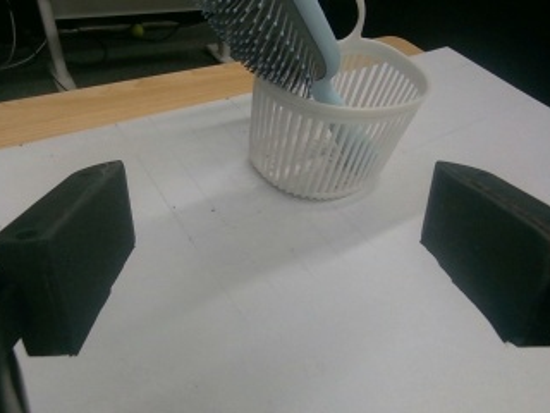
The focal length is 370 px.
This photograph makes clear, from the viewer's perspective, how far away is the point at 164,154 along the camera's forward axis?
324 millimetres

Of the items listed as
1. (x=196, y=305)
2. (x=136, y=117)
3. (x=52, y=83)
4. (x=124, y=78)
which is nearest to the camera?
(x=196, y=305)

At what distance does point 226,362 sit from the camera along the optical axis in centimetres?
21.3

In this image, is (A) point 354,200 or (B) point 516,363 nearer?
(B) point 516,363

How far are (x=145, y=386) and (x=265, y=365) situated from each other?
0.067m

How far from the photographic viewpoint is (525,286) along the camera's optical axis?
7.3 cm

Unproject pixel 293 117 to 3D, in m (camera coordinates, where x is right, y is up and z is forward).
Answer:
(0.012, 0.061, 0.256)

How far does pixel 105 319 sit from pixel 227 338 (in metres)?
0.073

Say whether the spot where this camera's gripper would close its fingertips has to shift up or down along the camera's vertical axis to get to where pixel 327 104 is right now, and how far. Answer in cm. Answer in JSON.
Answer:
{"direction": "up", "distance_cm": 6.8}

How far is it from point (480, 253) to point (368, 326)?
17.7cm

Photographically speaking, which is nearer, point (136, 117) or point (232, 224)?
point (232, 224)

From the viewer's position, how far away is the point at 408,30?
2.535 feet

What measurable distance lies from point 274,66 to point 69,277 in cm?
19.1

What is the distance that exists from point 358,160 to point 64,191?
23.7 centimetres

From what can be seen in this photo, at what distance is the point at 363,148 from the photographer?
27.8 cm

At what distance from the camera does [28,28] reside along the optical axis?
1.468 meters

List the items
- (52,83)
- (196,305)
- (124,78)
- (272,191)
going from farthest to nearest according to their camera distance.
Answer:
(124,78)
(52,83)
(272,191)
(196,305)

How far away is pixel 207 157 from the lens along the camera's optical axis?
0.330 m

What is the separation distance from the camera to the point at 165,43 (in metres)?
1.846

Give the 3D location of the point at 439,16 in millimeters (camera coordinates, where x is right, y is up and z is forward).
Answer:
(310, 360, 716)

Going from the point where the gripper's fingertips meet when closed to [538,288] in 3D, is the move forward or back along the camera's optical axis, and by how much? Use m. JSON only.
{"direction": "back", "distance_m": 0.037}

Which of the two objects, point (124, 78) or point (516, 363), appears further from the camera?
point (124, 78)

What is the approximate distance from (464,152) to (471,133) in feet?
0.144

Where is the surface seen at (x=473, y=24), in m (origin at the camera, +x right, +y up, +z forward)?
(0.351, 0.322, 0.672)

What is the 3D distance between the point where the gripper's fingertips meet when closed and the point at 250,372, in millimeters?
145

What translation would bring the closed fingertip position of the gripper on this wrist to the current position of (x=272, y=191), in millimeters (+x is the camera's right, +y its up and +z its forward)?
(-3, 8, 208)

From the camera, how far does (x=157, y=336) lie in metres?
0.215
